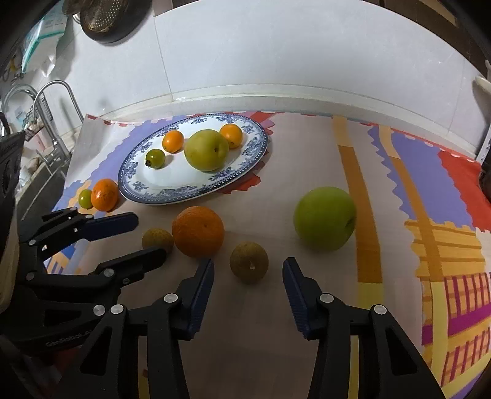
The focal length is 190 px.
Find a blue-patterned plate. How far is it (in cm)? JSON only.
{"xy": [128, 181], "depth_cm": 21.2}
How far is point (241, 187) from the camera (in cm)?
19.9
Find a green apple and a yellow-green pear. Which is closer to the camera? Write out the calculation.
Green apple: at (324, 218), depth: about 11.8 cm
Yellow-green pear: at (206, 154), depth: about 18.9 cm
Depths: 11.8 < 18.9
Closer: green apple
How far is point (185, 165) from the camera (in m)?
0.230
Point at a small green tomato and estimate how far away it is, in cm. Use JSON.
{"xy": [85, 199], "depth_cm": 19.5}
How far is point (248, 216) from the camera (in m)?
0.173
